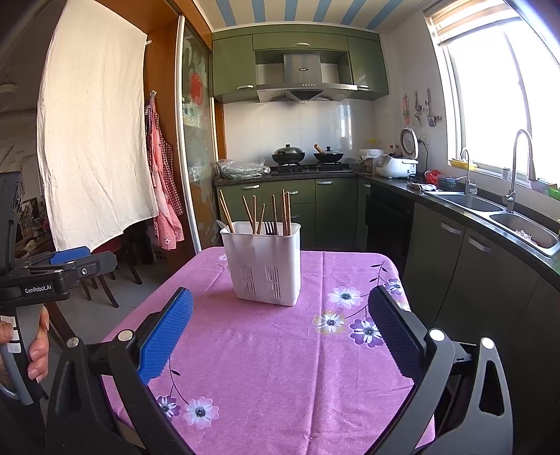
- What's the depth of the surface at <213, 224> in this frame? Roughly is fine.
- 182 cm
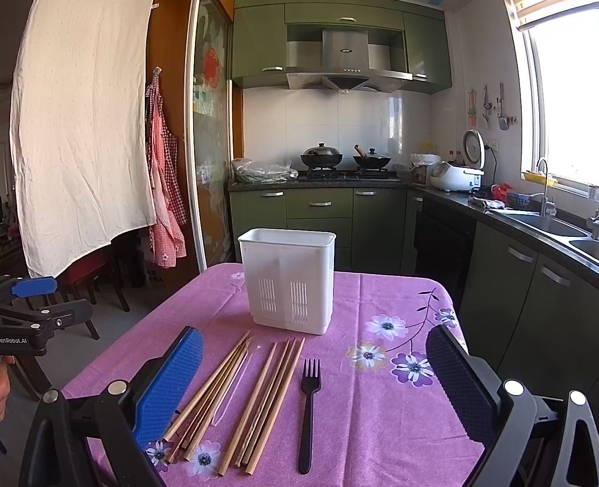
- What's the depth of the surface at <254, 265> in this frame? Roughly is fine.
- 42 cm
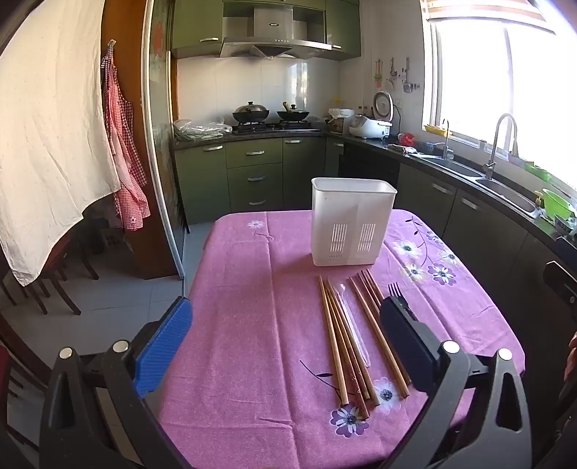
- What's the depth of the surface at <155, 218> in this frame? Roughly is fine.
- 113 cm
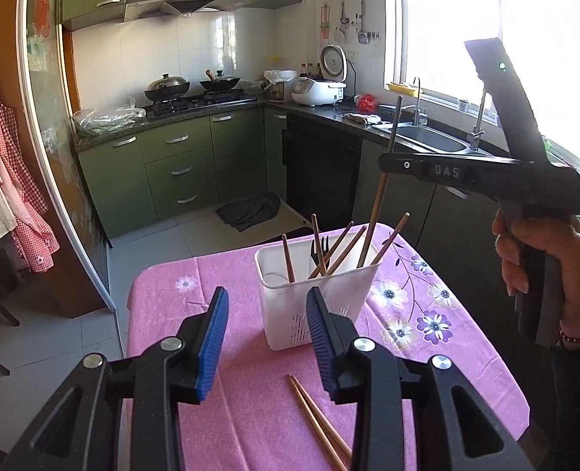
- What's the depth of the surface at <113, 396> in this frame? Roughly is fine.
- 6 cm
